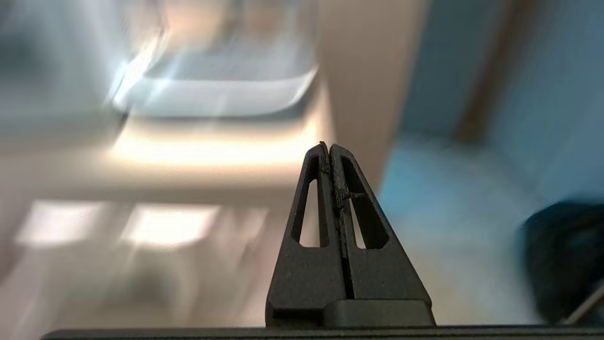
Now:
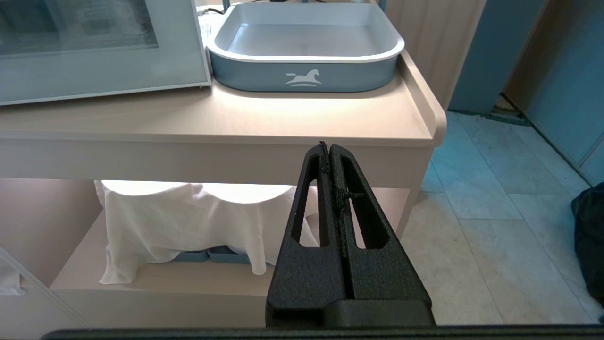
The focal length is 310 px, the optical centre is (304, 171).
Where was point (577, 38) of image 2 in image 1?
[523, 68]
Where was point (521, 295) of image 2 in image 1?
[472, 316]
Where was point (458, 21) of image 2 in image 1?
[396, 51]
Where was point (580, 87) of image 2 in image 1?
[528, 113]
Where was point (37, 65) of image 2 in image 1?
out of view
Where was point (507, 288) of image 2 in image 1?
[459, 309]
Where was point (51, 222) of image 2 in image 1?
out of view
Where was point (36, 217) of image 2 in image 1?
out of view
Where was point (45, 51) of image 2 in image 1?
out of view
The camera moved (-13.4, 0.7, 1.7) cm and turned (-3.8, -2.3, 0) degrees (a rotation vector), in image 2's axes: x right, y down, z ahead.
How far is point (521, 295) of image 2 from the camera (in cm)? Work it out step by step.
Match in image 1: (472, 316)
Lens distortion: small
Without the rotation = (472, 316) rotated by (3.8, 2.3, 0) degrees = (483, 295)
Shift in x = 483 - 521 = -38 px
Pixels from centre = 483 - 304 = 179 px
Depth = (focal length * move right - pixels from centre * move ahead) / shift = (310 * (-13.4) - 179 * 1.7) / (-38) = (-4154 - 304.3) / (-38) = -4458.3 / (-38) = 117.3 cm
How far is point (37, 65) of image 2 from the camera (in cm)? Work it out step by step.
Match in image 1: out of view, so can't triangulate
Depth by eye ≈ 42.3 cm
